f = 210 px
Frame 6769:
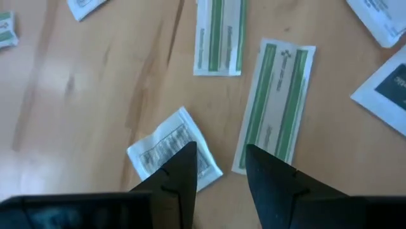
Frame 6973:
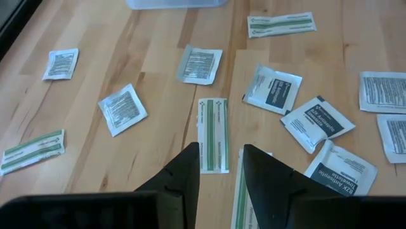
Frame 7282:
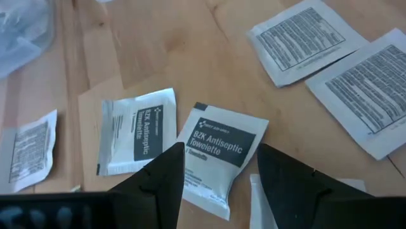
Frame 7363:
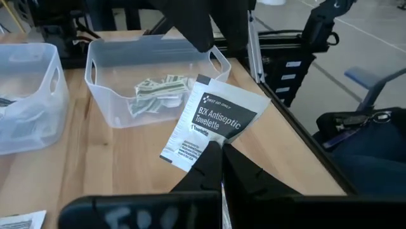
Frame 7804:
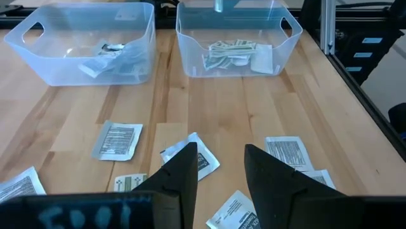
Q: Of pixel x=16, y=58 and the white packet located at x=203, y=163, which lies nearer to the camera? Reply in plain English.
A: The white packet located at x=203, y=163, I think.
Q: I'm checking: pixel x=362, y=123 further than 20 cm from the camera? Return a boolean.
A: True
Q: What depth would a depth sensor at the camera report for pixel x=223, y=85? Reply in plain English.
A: About 34.6 cm.
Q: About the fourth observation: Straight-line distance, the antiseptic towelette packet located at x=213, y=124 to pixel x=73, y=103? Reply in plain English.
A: Best guess: 30.3 cm.
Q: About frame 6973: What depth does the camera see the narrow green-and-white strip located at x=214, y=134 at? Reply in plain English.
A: It's roughly 23.4 cm from the lens.
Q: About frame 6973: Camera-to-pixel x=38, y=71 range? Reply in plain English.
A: Its depth is about 32.7 cm.
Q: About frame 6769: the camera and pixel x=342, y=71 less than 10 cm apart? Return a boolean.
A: False
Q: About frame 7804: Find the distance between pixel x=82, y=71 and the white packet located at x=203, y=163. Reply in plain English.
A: Straight line: 23.7 cm.
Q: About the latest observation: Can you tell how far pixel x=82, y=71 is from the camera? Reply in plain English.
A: Roughly 31.7 cm from the viewpoint.
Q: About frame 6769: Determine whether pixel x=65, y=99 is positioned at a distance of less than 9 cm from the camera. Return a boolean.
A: False
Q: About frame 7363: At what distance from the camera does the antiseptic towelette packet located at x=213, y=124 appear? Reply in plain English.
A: The depth is 11.4 cm.
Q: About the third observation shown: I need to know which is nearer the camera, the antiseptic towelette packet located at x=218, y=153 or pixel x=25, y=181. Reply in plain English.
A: The antiseptic towelette packet located at x=218, y=153 is nearer the lens.
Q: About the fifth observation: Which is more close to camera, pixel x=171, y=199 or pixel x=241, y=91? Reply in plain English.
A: Should be pixel x=171, y=199.
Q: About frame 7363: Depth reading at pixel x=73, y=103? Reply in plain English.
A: Maybe 32.7 cm.
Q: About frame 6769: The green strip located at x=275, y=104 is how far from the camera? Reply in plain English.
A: 13.3 cm, roughly.
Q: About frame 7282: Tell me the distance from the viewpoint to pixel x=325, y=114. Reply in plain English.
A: 10.7 cm from the camera.
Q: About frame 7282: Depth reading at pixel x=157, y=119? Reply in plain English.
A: I'd say 13.8 cm.
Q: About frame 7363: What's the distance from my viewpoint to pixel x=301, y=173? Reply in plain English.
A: 27.1 cm from the camera.
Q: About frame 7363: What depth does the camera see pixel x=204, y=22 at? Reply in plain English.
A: Maybe 11.1 cm.
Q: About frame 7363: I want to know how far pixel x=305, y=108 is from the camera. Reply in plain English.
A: Somewhere near 168.1 cm.
